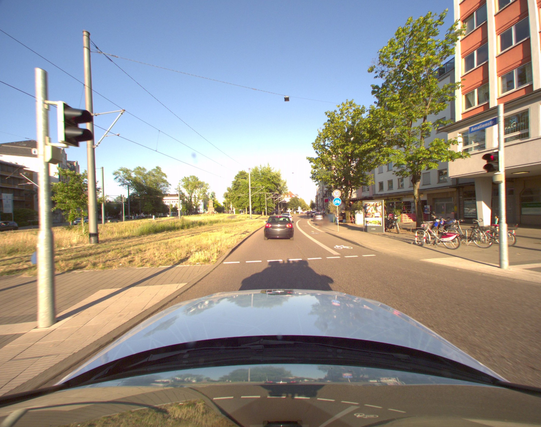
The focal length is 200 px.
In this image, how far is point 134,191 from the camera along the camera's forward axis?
7483cm

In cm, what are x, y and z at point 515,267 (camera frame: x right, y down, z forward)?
(663, 149, 556)

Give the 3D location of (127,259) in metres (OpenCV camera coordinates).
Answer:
(-5.03, 1.60, 6.92)

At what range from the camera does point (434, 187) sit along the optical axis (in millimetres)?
24617

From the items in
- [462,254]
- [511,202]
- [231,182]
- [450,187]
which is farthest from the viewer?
[231,182]

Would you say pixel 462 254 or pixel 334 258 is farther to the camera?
pixel 462 254

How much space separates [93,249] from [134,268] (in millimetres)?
5632

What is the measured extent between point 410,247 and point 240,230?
12.2 metres

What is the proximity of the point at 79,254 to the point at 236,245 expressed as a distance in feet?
20.6

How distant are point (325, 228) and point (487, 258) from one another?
13.0 metres

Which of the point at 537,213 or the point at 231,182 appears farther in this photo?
the point at 231,182

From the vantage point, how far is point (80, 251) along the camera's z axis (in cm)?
889

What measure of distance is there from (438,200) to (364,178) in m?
9.01

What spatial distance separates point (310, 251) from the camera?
828cm

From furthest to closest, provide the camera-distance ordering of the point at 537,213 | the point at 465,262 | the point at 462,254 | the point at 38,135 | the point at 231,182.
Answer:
the point at 231,182 > the point at 537,213 > the point at 462,254 > the point at 465,262 > the point at 38,135

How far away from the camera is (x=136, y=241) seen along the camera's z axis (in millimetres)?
11890

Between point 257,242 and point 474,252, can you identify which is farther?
point 257,242

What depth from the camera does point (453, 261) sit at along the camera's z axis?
249 inches

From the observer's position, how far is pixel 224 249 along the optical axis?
8.24m

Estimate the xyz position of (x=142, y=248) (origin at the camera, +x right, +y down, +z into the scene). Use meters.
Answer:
(-5.81, 1.57, 8.93)

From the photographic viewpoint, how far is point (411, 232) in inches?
550

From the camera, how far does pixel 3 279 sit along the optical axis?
498cm

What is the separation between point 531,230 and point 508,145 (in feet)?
18.5
